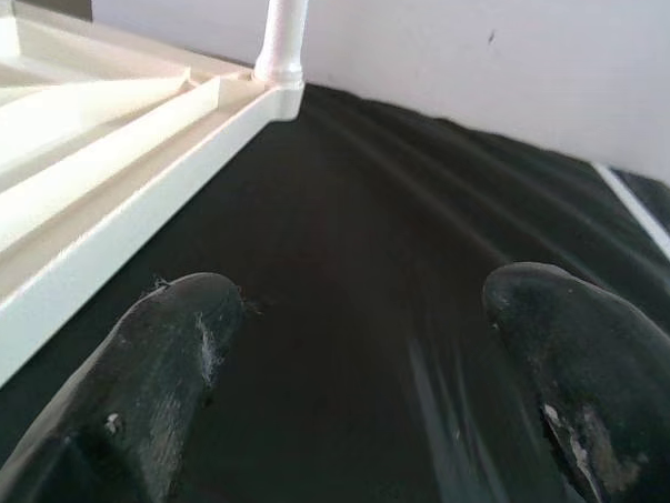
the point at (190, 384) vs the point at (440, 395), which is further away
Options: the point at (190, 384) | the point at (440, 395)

the point at (440, 395)

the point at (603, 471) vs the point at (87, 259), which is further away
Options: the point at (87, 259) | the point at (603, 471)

the point at (87, 259)

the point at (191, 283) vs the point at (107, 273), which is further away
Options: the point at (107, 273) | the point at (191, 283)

the point at (107, 273)

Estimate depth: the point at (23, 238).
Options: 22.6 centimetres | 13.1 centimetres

22.6 centimetres

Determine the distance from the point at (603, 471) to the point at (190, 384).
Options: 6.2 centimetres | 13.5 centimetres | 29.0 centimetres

6.2 centimetres

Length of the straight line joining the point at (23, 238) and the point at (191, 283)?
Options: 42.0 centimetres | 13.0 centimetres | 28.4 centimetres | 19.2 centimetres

19.2 centimetres

